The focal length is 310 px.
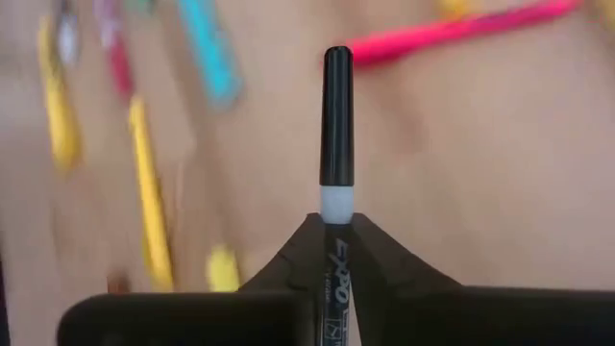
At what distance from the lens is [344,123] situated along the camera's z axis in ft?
0.33

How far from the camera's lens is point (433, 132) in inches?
7.07

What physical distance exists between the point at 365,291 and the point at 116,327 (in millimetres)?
60

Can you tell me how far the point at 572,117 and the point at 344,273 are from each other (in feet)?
0.52

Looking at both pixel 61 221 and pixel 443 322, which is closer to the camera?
pixel 443 322

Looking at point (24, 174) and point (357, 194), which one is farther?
point (24, 174)

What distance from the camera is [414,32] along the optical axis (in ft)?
0.60

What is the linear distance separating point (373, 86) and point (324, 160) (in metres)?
0.11

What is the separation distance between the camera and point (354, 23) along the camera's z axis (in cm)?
20.3

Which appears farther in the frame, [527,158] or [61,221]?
[61,221]

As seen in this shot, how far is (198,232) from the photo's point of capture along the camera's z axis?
8.21 inches

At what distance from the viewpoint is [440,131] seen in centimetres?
17.9

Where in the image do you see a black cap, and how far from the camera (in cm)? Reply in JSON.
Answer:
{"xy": [335, 114], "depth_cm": 10.2}

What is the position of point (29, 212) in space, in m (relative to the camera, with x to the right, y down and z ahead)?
(-0.224, 0.031, 0.251)

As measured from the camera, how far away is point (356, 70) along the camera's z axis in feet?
0.65

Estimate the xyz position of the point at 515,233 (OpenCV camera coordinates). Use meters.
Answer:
(0.110, 0.030, 0.162)

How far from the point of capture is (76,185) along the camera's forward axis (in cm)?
24.2
